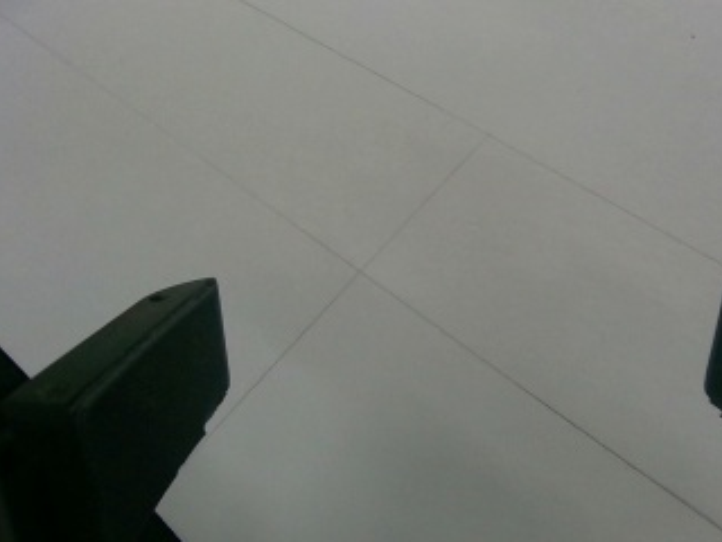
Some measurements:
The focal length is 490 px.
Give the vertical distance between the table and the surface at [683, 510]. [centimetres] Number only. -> 0.0
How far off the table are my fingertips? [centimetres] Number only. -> 7.8
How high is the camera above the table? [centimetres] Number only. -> 18.1
